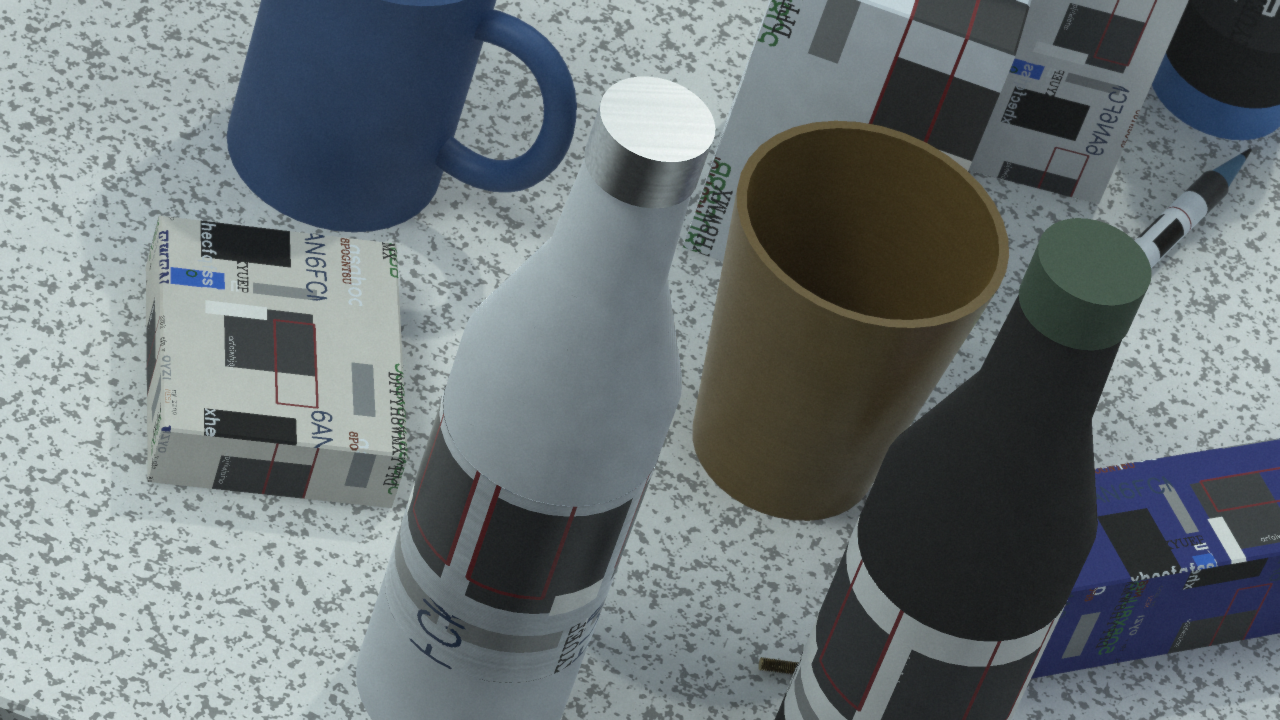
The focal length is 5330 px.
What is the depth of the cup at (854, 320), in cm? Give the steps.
Real size ≈ 11.8 cm
Endpoints: (817, 519), (890, 129)
Size in pixels = √((890 − 817)² + (519 − 129)²) = 397 px
Distance = focal length × real size ÷ size in pixels = 5330 × 11.8 ÷ 397 = 158.4 cm
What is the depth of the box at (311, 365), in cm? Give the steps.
Real size ≈ 7.5 cm
Endpoints: (146, 348), (402, 375)
Size in pixels = √((402 − 146)² + (375 − 348)²) = 257 px
Distance = focal length × real size ÷ size in pixels = 5330 × 7.5 ÷ 257 = 155.5 cm
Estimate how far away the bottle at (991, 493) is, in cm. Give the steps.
Real size ≈ 5.9 cm
Endpoints: (888, 449), (1095, 537)
Size in pixels = √((1095 − 888)² + (537 − 449)²) = 225 px
Distance = focal length × real size ÷ size in pixels = 5330 × 5.9 ÷ 225 = 139.8 cm
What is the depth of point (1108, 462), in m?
1.631
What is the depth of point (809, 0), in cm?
156.9
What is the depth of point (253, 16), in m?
1.672
